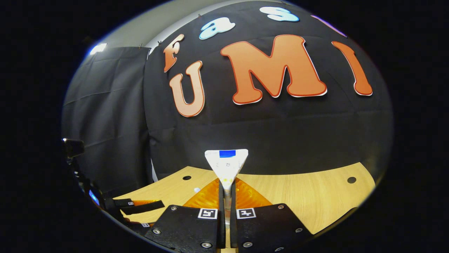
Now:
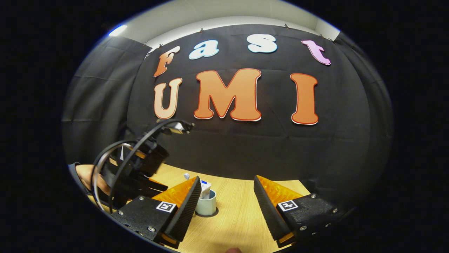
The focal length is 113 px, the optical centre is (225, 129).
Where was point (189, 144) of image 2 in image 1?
[237, 141]
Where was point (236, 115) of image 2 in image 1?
[295, 90]
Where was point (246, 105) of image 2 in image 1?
[304, 76]
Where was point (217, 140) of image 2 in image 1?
[277, 130]
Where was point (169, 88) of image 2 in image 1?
[187, 77]
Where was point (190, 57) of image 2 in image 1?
[201, 37]
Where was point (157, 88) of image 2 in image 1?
[172, 82]
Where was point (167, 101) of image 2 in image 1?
[190, 93]
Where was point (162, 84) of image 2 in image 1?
[177, 75]
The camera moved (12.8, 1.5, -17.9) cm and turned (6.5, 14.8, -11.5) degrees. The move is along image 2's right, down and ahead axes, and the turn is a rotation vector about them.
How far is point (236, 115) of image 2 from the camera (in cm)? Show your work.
Same point in image 1: (295, 90)
Lens distortion: too large to triangulate
Depth: about 57.0 cm
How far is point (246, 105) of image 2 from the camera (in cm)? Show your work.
Same point in image 1: (304, 76)
Lens distortion: too large to triangulate
Depth: about 55.0 cm
